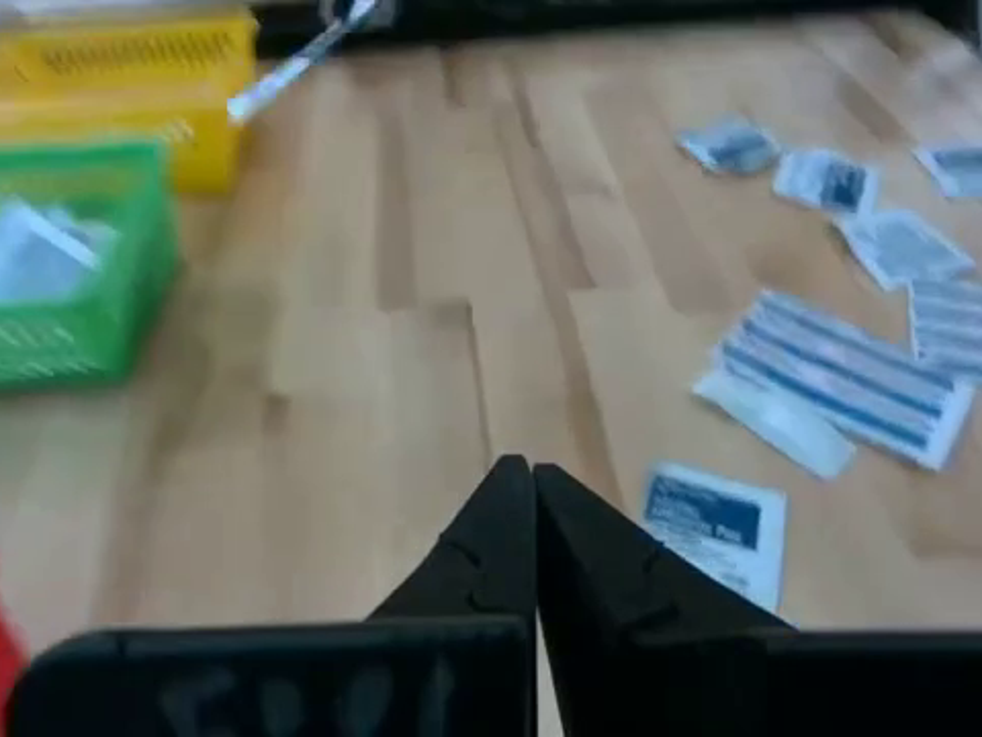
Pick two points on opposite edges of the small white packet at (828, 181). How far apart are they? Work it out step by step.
Actual size ≈ 5.0 cm
Edges: (781, 165), (876, 197)
Apparent size = √((876 − 781)² + (197 − 165)²) = 100 px
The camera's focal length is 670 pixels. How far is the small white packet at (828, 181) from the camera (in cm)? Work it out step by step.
Depth = focal length × actual size / apparent size = 670 × 5.0 / 100 = 33.5 cm
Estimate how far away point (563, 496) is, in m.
0.091
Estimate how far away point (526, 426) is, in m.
0.253
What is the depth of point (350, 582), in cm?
21.5
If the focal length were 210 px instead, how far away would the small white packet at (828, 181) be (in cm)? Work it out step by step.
Depth = focal length × actual size / apparent size = 210 × 5.0 / 100 = 10.5 cm
